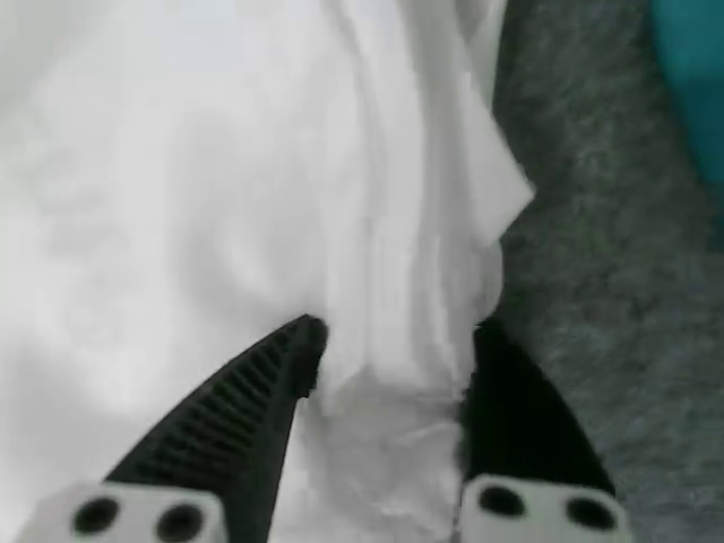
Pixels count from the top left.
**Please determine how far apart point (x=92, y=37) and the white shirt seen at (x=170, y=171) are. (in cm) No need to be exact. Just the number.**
3

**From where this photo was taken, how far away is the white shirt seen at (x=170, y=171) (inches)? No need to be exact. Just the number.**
4

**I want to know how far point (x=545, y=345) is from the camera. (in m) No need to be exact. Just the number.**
0.12

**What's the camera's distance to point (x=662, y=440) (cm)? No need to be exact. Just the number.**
13

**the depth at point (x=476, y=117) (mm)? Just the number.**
91

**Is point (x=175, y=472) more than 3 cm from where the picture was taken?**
yes

